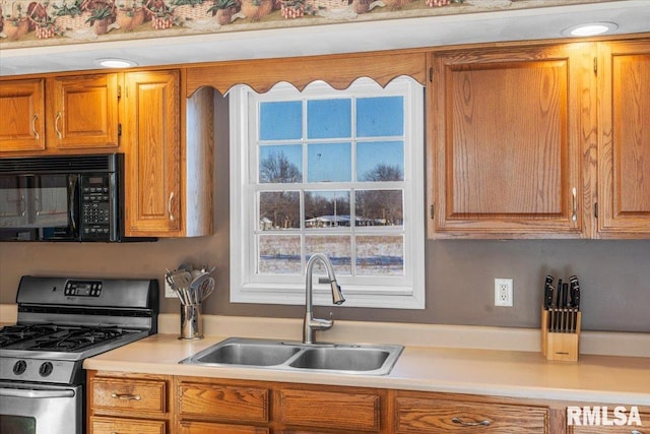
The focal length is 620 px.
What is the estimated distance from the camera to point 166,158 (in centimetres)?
264

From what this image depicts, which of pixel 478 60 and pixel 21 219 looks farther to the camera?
pixel 21 219

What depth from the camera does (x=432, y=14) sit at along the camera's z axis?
2.08m

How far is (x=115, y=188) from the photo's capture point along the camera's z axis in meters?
2.68

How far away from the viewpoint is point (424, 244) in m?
2.70

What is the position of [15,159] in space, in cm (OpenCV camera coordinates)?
(-138, -26, 279)

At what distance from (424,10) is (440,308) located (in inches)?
49.2

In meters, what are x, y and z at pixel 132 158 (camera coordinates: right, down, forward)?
(-0.82, -0.25, 2.67)

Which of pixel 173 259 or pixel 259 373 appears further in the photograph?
pixel 173 259

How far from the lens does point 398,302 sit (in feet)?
8.95

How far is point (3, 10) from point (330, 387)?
1957 mm

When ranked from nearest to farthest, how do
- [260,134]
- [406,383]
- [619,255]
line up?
[406,383], [619,255], [260,134]

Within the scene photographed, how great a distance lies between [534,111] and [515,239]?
0.53m

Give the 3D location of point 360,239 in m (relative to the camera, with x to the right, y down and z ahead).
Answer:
(0.16, 0.10, 2.88)

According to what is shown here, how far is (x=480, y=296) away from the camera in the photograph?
104 inches

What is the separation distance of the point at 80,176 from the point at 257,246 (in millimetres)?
843

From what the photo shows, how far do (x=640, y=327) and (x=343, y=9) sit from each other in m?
1.70

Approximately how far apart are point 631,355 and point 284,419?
1.38m

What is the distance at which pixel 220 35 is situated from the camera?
2264 millimetres

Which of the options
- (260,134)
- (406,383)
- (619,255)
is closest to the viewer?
(406,383)

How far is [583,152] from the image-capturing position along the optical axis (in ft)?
7.25

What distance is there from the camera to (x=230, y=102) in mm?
2896

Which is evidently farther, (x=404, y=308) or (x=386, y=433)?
(x=404, y=308)
